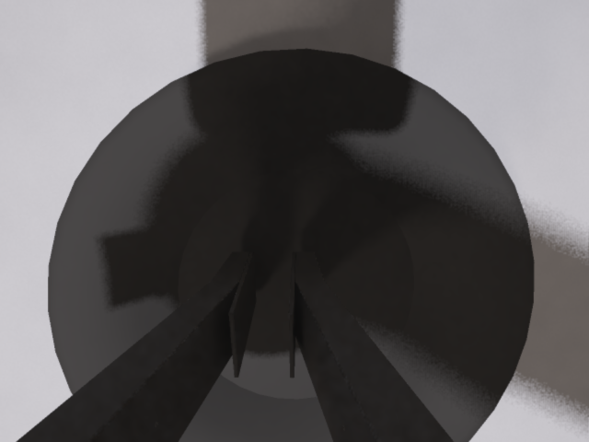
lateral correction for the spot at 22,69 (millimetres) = left by 79
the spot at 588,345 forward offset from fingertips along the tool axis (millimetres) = 14
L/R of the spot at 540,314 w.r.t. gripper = right
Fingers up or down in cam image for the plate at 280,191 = up
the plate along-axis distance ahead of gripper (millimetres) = 11
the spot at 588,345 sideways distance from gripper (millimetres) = right by 121
